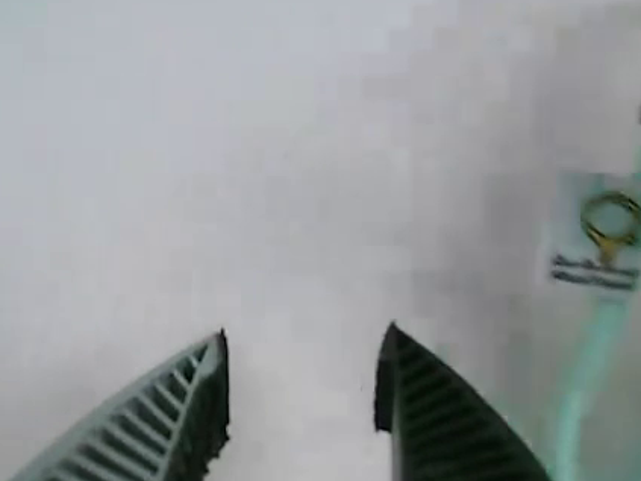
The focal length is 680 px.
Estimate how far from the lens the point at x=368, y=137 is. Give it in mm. 219 millimetres
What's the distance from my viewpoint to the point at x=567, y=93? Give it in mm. 214 millimetres
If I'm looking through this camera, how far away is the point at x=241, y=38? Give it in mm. 249 millimetres
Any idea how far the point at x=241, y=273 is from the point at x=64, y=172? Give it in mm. 80 millimetres
